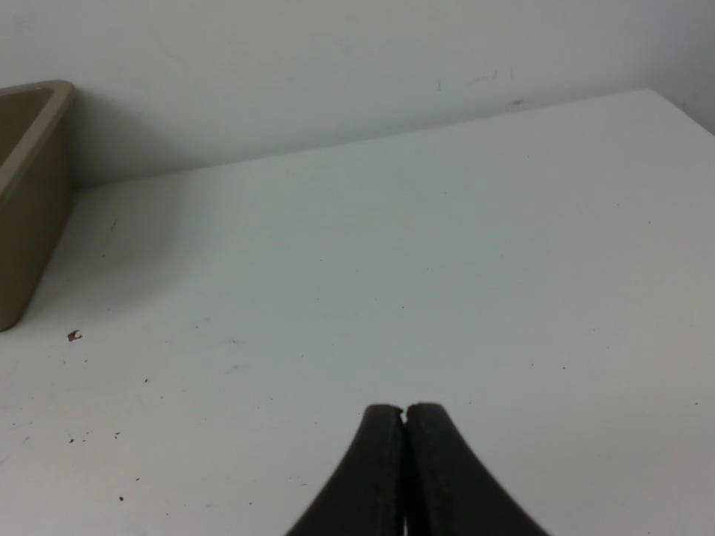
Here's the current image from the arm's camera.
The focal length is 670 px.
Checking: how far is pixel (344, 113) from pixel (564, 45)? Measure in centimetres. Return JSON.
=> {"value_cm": 19.5}
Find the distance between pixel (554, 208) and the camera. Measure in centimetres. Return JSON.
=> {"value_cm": 45.3}
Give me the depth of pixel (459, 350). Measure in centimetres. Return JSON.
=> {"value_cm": 35.4}
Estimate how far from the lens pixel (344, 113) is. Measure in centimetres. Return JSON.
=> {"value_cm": 58.1}
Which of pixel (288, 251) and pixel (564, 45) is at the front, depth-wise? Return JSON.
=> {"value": "pixel (288, 251)"}
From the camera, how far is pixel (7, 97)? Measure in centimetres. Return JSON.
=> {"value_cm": 52.7}
